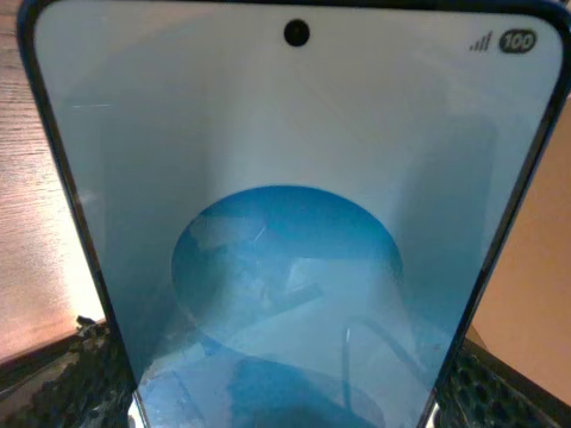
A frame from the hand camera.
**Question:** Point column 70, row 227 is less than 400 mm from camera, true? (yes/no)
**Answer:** yes

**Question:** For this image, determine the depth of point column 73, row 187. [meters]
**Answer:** 0.067 m

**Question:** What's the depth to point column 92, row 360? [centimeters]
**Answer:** 8.0 cm

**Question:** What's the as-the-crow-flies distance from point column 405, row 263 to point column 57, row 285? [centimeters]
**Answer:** 23.0 cm

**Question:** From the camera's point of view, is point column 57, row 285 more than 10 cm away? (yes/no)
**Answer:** yes

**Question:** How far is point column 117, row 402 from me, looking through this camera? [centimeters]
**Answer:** 9.0 cm

